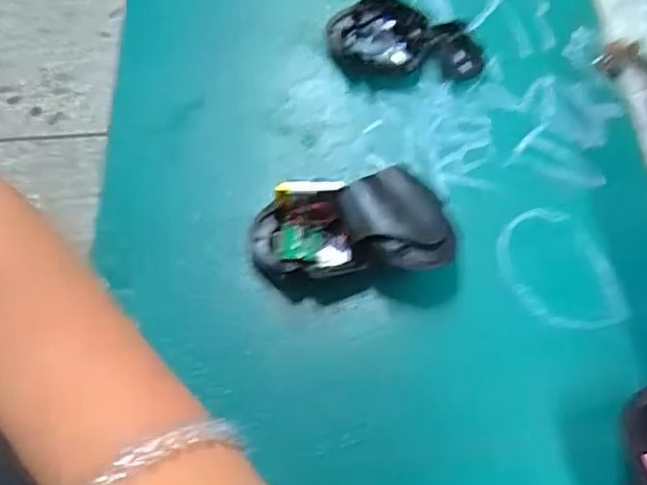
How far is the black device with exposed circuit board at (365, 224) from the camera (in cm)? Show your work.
Endpoints: (248, 246), (453, 224)
Actual size ≈ 10.3 cm
Apparent size = √((453 - 248)² + (246 - 224)²) = 206 px
Focal length ≈ 650 px
Depth = focal length · actual size / apparent size = 650 · 10.3 / 206 = 32.5 cm
